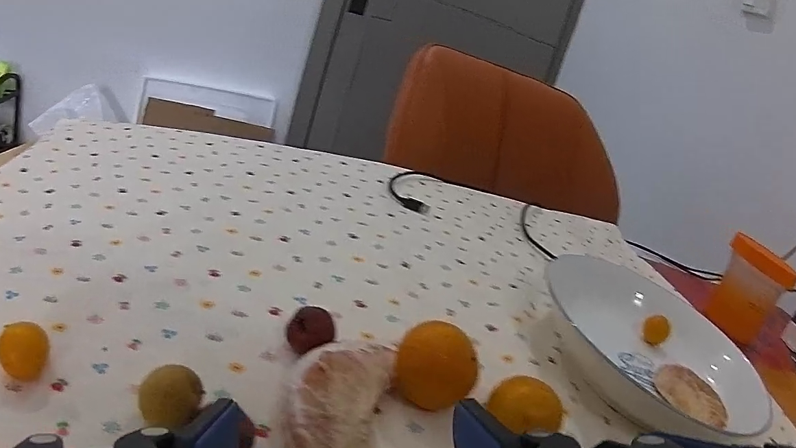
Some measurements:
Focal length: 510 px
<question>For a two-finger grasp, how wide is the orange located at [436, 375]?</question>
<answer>Probably around 0.040m.</answer>
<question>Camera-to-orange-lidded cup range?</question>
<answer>Looks like 0.444m.</answer>
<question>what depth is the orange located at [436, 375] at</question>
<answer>The orange located at [436, 375] sits about 0.231m away.</answer>
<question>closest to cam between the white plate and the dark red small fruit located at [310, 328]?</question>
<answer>The dark red small fruit, it seems.</answer>
